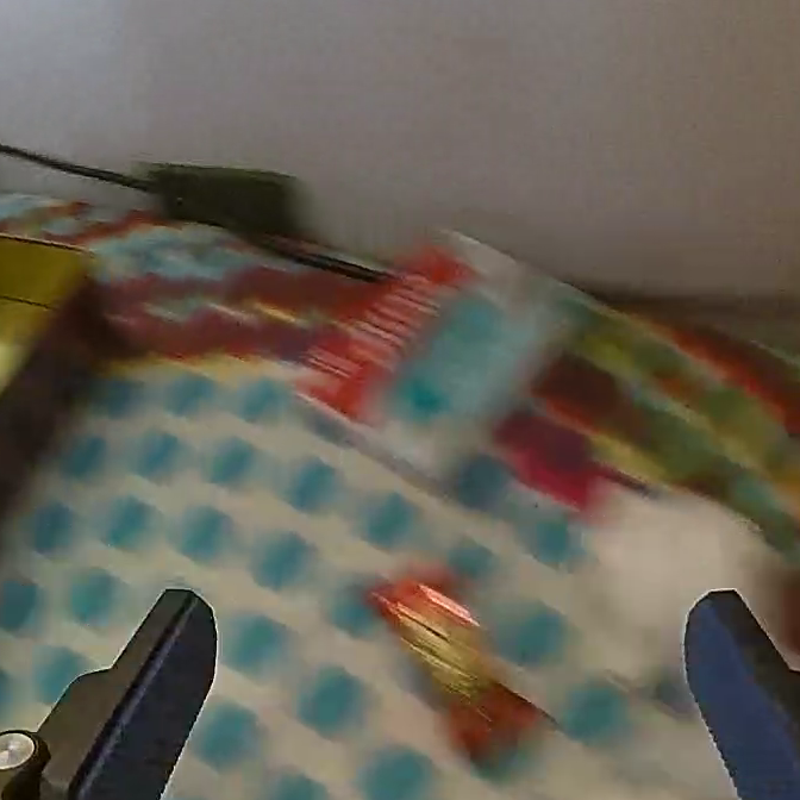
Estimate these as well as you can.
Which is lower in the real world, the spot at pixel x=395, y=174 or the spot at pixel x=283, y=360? The spot at pixel x=283, y=360
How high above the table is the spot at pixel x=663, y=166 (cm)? 7.0 cm
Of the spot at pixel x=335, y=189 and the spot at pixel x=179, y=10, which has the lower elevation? The spot at pixel x=335, y=189
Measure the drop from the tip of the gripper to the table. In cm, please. 10.9 cm
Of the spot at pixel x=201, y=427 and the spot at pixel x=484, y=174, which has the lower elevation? The spot at pixel x=201, y=427
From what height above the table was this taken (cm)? 23.4 cm
